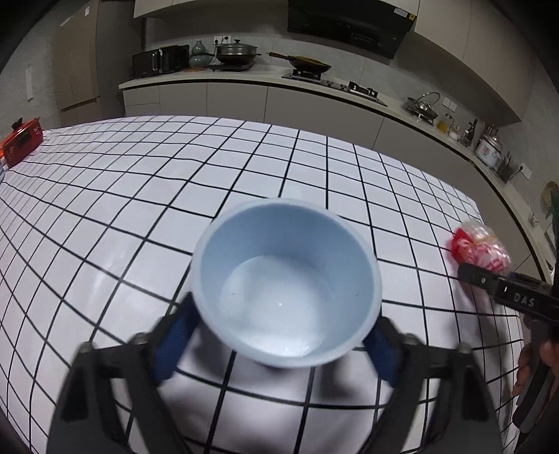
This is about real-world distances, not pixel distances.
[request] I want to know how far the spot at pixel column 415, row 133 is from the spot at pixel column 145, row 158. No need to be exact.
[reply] approximately 1541 mm
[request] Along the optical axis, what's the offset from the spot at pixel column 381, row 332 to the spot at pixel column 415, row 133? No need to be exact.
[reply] approximately 999 mm
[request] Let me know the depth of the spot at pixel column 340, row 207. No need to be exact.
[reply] approximately 199 mm
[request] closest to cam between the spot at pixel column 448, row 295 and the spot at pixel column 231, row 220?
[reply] the spot at pixel column 231, row 220
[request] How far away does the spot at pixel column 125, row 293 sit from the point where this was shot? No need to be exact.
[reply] approximately 118 mm
